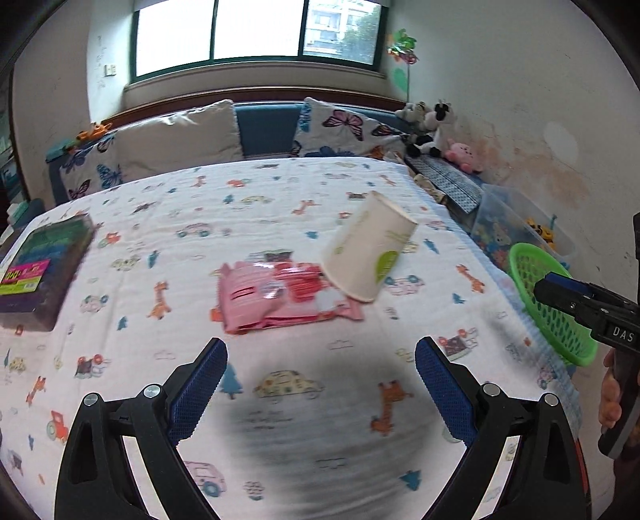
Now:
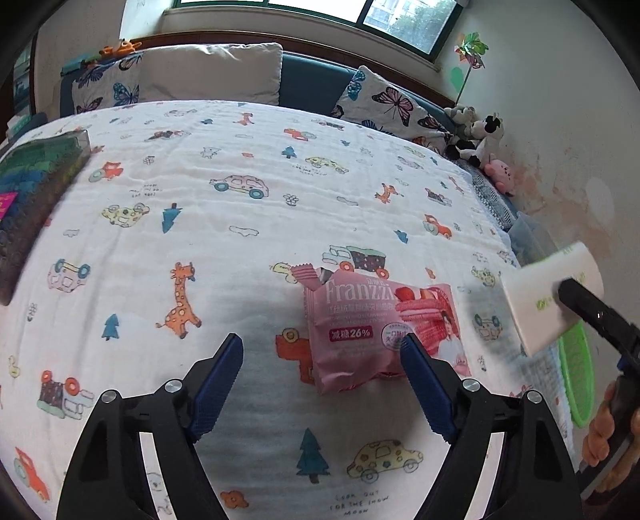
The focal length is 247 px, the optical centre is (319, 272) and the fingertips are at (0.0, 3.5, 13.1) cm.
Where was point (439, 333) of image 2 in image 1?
[313, 286]
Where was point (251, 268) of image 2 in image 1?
[198, 276]
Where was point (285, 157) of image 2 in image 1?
[225, 203]
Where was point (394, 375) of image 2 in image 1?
[284, 321]
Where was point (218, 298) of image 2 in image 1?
[179, 295]
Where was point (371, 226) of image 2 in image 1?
[284, 234]
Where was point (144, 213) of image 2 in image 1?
[137, 260]
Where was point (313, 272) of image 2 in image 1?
[227, 269]
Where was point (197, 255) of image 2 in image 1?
[168, 276]
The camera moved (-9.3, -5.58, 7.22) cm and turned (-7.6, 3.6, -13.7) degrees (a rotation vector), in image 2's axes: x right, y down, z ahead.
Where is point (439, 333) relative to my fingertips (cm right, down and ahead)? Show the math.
In image 1: (313, 286)
Lens distortion: too large to triangulate
Depth by eye ≈ 13.6 cm
Right of the camera ≈ 7.4 cm
Down from the camera ≈ 3.7 cm
Offset = (right, down, depth) − fingertips = (7.4, 3.7, 13.6) − (0.0, 3.5, 13.1) = (7.4, 0.2, 0.5) cm
Between the fingers? no
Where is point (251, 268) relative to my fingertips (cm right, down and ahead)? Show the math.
In image 1: (198, 276)
Lens distortion: too large to triangulate
Depth by eye ≈ 15.9 cm
Right of the camera = (x − centre x) × depth ÷ focal length = (251 − 319) × 15.9 ÷ 247 = -4.4 cm
Down from the camera = (y − centre y) × depth ÷ focal length = (268 − 272) × 15.9 ÷ 247 = -0.3 cm
Offset = (right, down, depth) − fingertips = (-4.4, -0.3, 15.9) − (0.0, 3.5, 13.1) = (-4.4, -3.8, 2.8) cm
Between the fingers? no
